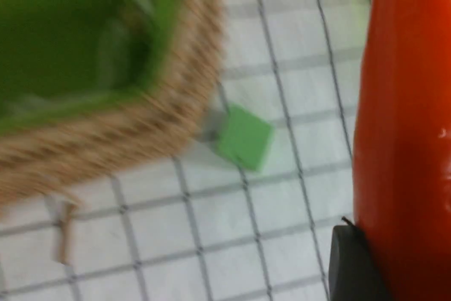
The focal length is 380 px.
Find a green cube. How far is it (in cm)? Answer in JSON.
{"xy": [244, 138], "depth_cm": 27.4}
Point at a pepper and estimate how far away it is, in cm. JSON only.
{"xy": [416, 149], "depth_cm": 8.1}
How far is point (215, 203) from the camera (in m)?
0.306
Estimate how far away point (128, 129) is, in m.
0.182
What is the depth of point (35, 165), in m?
0.178
